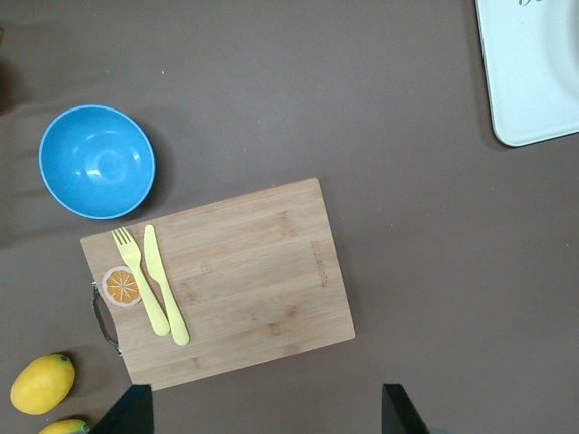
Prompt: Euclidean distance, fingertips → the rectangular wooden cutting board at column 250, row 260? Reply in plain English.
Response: From the fingertips, the distance to the rectangular wooden cutting board at column 250, row 260 comes to 15.0 inches.

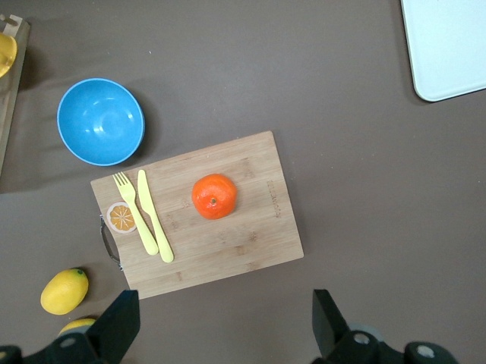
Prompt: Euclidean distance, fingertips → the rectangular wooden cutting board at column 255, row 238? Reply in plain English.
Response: From the fingertips, the distance to the rectangular wooden cutting board at column 255, row 238 comes to 14.7 inches.

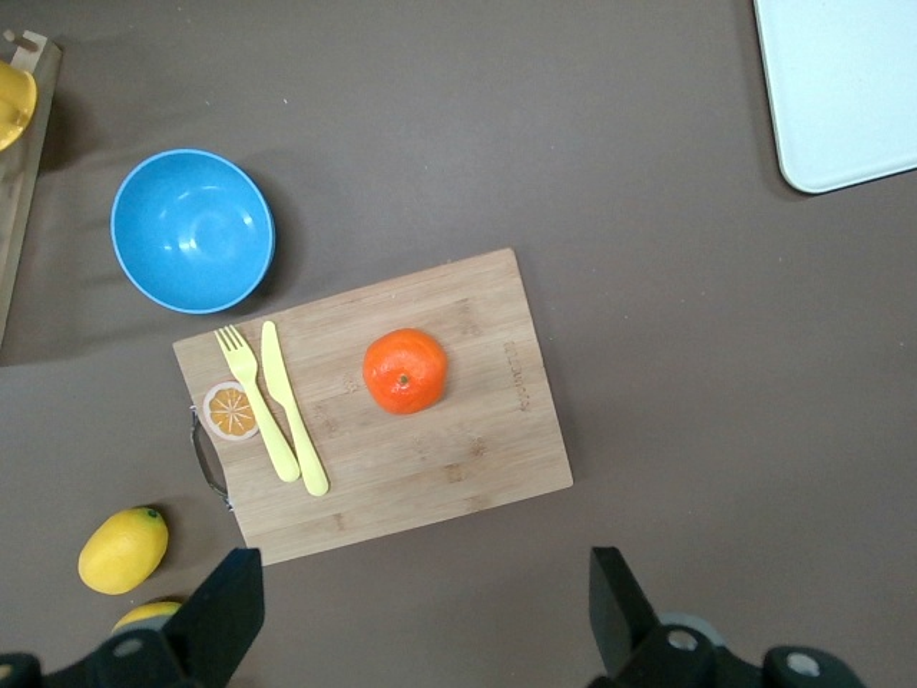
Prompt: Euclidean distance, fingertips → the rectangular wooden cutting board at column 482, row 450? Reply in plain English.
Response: From the fingertips, the distance to the rectangular wooden cutting board at column 482, row 450 comes to 14.8 inches.

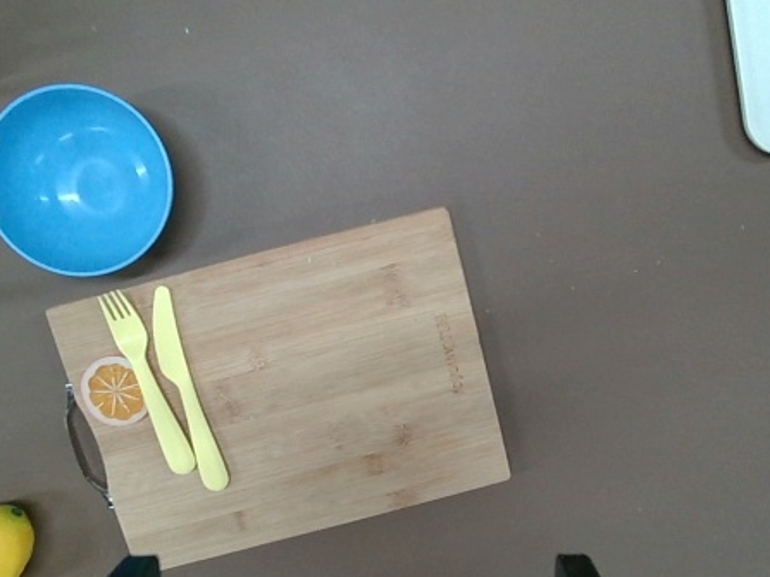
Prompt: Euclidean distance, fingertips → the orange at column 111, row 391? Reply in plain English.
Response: From the fingertips, the distance to the orange at column 111, row 391 comes to 17.1 inches.

